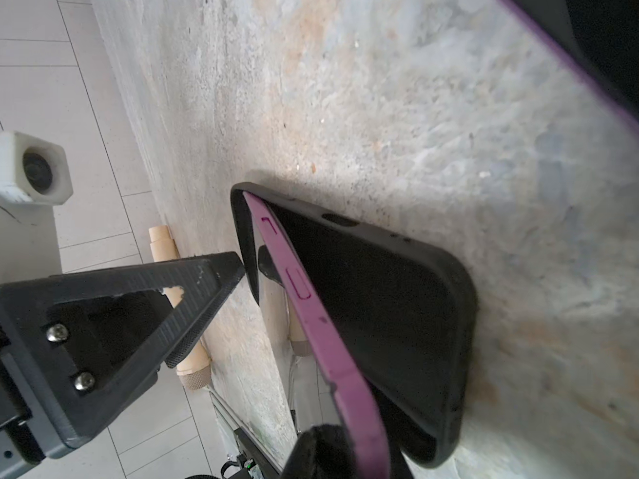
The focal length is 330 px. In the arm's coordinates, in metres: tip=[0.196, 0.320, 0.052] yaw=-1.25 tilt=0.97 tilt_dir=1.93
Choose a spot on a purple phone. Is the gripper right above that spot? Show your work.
Purple phone: pixel (355, 403)
Where the gripper would land: (402, 405)
Offset right in the image ≈ 0.013 m (measured parallel to the ground, though from here the point appears left of the landing spot)
Offset up in the image ≈ 0.036 m
Image right, in the arm's axes = (cos(yaw), sin(yaw)) = (cos(-1.25), sin(-1.25)) = (0.315, -0.949)
Image up, in the arm's axes = (-sin(yaw), cos(yaw)) = (0.949, 0.315)
Move = offset right × image right + offset up × image up = 0.013 × (0.315, -0.949) + 0.036 × (0.949, 0.315) = (0.038, -0.001) m
Goal = tip + move = (0.196, 0.320) + (0.038, -0.001) = (0.234, 0.319) m
Distance to move = √(0.038² + (-0.001)²) = 0.038 m
Lined up (within 0.02 m)? 0.038 ≥ 0.02, so no
